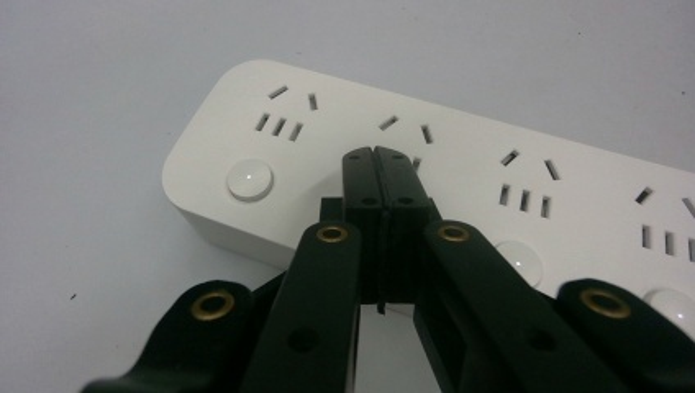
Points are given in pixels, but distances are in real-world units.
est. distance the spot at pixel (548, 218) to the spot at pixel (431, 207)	4 cm.
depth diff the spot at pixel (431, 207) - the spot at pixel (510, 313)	3 cm.
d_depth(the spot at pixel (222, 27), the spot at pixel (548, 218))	9 cm.
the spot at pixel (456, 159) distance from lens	12 cm.
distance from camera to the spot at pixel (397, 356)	12 cm.
